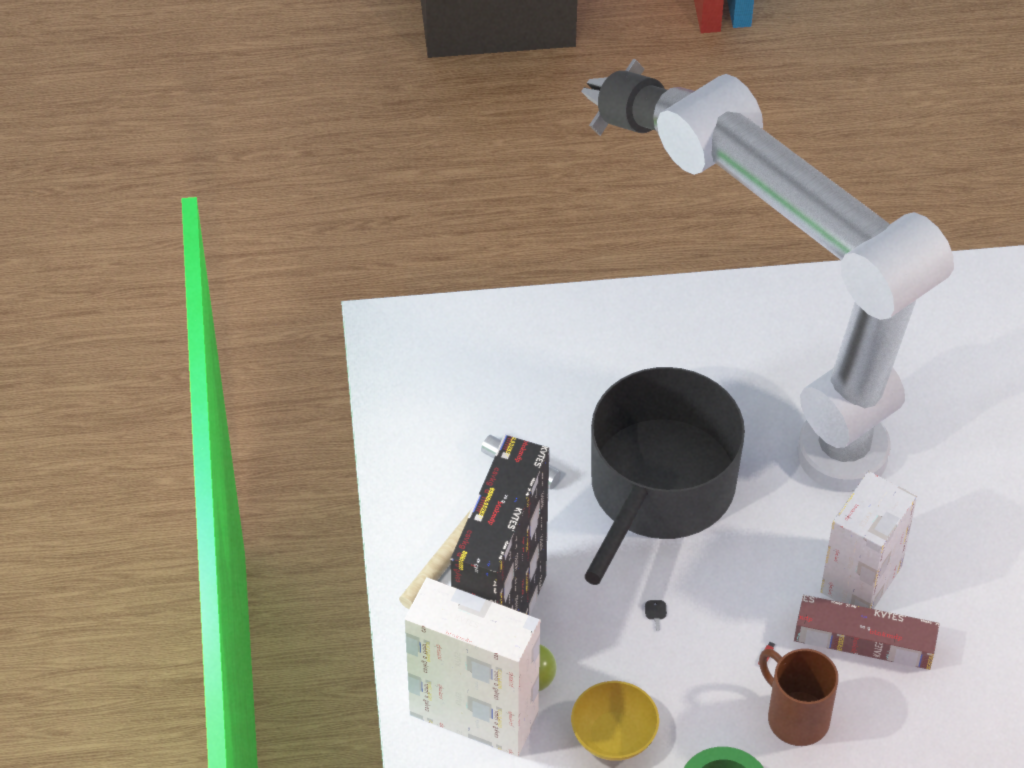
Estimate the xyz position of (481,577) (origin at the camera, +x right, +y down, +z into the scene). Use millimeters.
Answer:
(-36, 229, 3273)

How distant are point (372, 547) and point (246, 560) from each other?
781 millimetres

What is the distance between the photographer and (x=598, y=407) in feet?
11.87

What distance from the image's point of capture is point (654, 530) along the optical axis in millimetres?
3613

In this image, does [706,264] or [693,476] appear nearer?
[693,476]

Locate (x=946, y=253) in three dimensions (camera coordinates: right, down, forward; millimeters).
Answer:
(523, -157, 3321)

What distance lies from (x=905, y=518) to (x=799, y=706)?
0.28 metres

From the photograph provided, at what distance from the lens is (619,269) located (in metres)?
4.71

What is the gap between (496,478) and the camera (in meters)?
3.33

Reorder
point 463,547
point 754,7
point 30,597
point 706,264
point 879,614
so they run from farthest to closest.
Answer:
point 754,7, point 706,264, point 30,597, point 879,614, point 463,547

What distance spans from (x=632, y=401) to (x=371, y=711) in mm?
790

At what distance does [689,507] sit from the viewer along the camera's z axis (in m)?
3.57

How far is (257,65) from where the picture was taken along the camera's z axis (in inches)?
196.52

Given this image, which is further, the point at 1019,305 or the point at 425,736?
the point at 1019,305

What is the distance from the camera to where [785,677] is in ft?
11.31

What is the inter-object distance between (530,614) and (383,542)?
0.729 feet

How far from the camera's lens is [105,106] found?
493.1 centimetres

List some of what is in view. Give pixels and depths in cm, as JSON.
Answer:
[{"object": "bowl", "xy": [615, 720], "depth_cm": 346.1}]
